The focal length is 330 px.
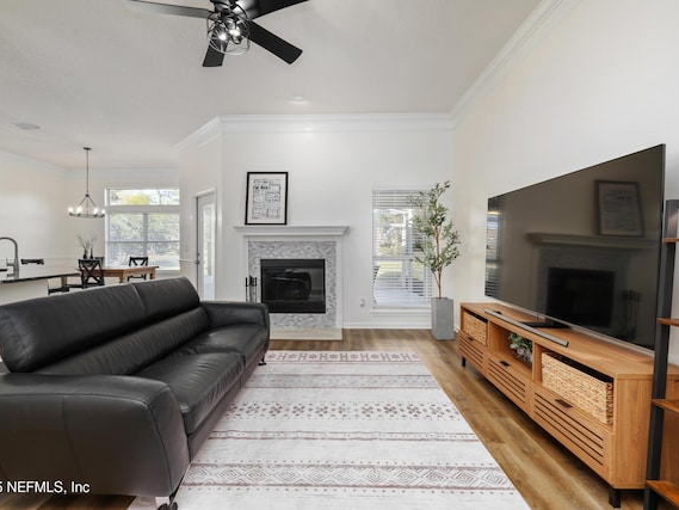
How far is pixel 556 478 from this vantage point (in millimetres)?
1707

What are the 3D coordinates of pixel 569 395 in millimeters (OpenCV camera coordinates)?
(1235, 755, 1790)

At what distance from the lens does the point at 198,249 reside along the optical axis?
5.75m

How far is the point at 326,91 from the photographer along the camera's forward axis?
12.9ft

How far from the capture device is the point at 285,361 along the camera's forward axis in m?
3.48

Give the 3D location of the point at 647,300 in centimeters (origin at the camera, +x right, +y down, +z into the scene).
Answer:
(145, 21, 157)

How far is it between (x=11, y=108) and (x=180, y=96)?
7.77ft

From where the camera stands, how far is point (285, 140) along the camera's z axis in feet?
15.7

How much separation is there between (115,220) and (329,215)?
234 inches

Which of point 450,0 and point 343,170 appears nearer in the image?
point 450,0

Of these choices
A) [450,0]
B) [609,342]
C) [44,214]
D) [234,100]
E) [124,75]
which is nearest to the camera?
[609,342]

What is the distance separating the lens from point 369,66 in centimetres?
338

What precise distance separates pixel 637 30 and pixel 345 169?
333 cm

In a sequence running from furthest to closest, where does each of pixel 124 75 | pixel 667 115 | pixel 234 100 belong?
pixel 234 100 → pixel 124 75 → pixel 667 115

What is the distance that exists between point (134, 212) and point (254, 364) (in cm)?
675

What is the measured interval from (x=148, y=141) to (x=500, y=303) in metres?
6.00

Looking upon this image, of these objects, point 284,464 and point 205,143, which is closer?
point 284,464

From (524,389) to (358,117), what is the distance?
3867 millimetres

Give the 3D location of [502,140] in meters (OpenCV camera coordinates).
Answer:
(1.63, -1.14, 3.33)

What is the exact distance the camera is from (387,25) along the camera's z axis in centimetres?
276

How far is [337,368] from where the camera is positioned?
3252 millimetres

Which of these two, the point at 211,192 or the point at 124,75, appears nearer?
the point at 124,75

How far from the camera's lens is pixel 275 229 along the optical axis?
4641mm
